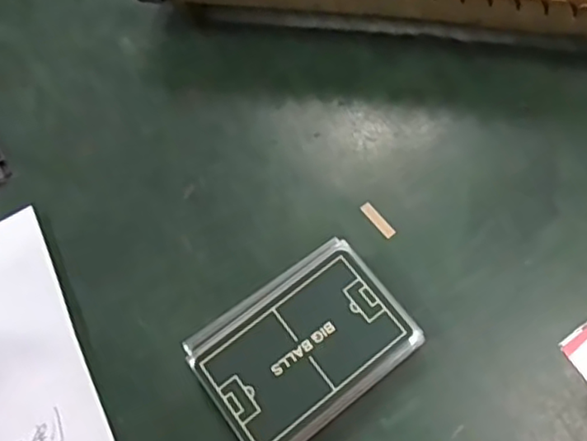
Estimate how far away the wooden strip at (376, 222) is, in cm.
32.1
